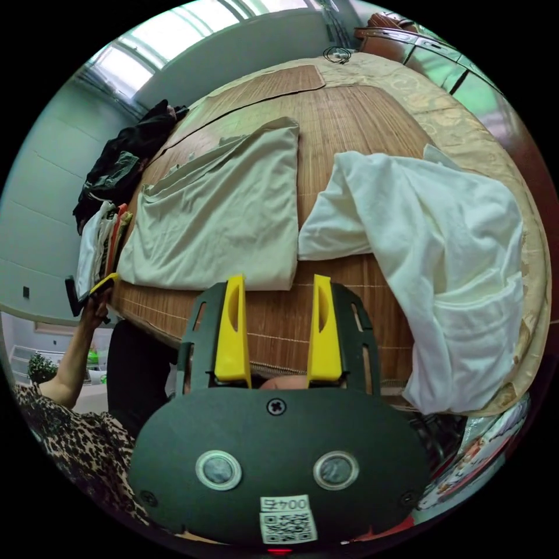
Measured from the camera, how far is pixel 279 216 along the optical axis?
0.748ft

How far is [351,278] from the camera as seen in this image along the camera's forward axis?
185mm

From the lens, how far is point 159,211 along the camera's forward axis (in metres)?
0.369

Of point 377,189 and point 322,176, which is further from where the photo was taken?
point 322,176

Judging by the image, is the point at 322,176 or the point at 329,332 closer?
the point at 329,332

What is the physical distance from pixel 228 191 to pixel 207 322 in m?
0.294

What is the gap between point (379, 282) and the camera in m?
0.172

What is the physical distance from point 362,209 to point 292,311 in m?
0.141

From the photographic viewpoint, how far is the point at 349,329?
0.077 metres

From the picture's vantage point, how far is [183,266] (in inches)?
11.25

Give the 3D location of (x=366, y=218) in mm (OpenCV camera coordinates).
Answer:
(75, -58, 127)

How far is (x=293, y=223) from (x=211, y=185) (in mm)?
242

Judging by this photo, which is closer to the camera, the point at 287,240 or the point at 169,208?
the point at 287,240

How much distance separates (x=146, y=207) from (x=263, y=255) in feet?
1.678

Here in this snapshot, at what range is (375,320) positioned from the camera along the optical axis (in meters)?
0.166

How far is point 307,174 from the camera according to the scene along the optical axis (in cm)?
23.7

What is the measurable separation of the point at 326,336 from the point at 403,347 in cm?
14.4

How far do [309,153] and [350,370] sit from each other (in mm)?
338

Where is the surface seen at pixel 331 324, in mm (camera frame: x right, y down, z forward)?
(25, 20, 79)

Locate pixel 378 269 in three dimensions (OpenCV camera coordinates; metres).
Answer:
(0.116, -0.018, 0.174)

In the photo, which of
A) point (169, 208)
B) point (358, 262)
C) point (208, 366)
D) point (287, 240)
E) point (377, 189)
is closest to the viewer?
point (208, 366)

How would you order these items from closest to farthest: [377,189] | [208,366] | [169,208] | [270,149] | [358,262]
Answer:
[208,366] < [377,189] < [358,262] < [270,149] < [169,208]

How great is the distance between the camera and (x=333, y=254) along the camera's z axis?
0.616 ft
